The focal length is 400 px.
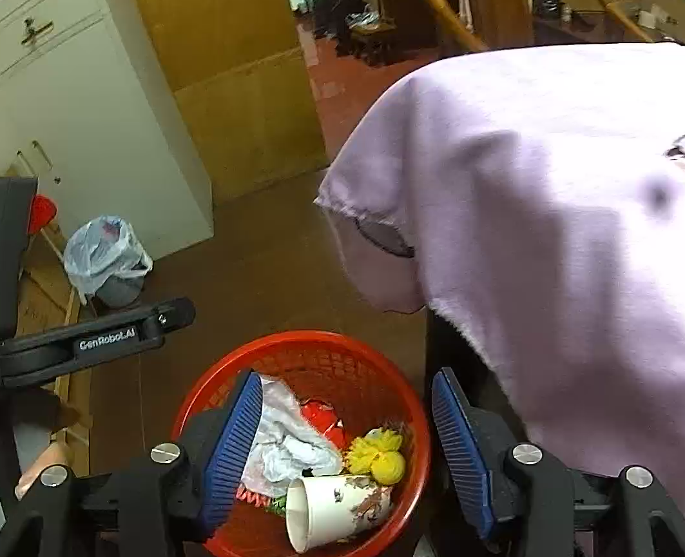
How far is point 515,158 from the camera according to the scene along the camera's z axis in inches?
5.72

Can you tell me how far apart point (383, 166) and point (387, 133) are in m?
0.022

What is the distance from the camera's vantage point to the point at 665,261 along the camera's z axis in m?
0.096

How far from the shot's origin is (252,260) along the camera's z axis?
1262 mm

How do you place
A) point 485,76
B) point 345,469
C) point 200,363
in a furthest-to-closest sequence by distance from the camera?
point 200,363, point 345,469, point 485,76

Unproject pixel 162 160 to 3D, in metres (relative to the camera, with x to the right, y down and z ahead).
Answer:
(-0.560, -0.366, 1.106)

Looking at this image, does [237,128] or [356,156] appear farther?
[237,128]

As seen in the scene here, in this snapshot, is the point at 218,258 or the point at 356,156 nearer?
the point at 356,156

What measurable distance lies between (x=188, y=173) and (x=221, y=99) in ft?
1.160

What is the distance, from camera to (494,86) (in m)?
0.183

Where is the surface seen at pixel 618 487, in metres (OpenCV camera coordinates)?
(0.056, 0.043, 0.058)

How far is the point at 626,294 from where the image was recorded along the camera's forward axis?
0.101 metres

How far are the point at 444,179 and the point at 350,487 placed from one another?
0.855 feet

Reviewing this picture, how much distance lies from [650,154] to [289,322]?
99.2cm

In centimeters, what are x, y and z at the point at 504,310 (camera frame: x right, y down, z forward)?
(7.2, 1.4, 16.5)

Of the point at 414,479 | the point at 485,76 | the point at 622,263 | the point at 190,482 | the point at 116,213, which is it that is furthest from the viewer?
the point at 116,213

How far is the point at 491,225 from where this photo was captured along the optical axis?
0.534ft

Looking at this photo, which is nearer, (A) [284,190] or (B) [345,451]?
(B) [345,451]

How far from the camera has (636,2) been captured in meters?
1.375

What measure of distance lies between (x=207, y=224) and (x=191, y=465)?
4.451 feet

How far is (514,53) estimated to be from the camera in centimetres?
20.9

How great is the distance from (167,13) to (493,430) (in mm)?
1511

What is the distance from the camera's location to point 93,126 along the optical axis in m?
0.931
